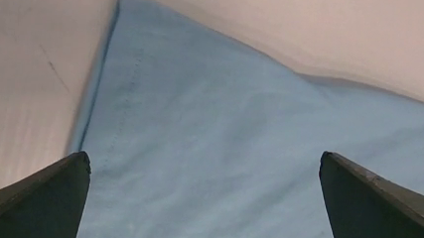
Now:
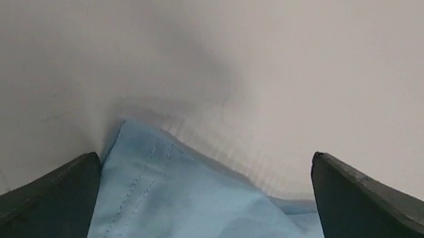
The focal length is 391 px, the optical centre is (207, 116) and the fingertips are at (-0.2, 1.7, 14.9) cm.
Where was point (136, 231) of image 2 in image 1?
[154, 100]
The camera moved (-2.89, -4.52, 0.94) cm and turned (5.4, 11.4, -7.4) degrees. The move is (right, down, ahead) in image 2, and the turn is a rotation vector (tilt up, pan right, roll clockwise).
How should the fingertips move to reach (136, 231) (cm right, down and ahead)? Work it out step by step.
Match in image 1: (154, 100)
Lens distortion: small
Without the rotation = (154, 100) rotated by (-5.4, -11.4, 7.4) degrees = (72, 125)
Parallax in y = 125 - 231 = -106 px
Pixels from centre = 125 - 116 = 9 px
Depth = (focal length * move down - pixels from centre * move ahead) / parallax = (391 * (-4.52) - 9 * 0.94) / (-106) = (-1767.32 - 8.46) / (-106) = -1775.78 / (-106) = 16.8 cm
Right of the camera = (x - centre x) * depth / focal length = (136 - 207) * 16.8 / 391 = -3.1 cm
Down from the camera = (y - centre y) * depth / focal length = (231 - 116) * 16.8 / 391 = 4.9 cm
Offset = (right, down, depth) - fingertips = (-3.1, 4.9, 16.8) - (-0.2, 1.7, 14.9) = (-2.9, 3.2, 1.9) cm
If I closed now, would that point be between the fingertips? no
